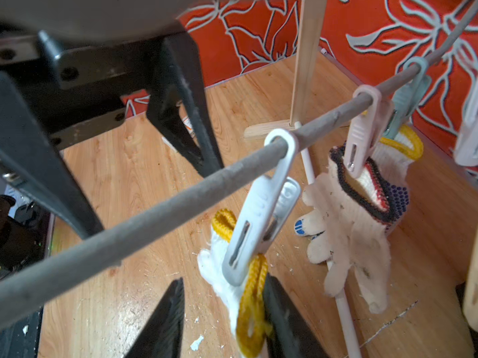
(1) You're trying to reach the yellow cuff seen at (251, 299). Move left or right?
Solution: right
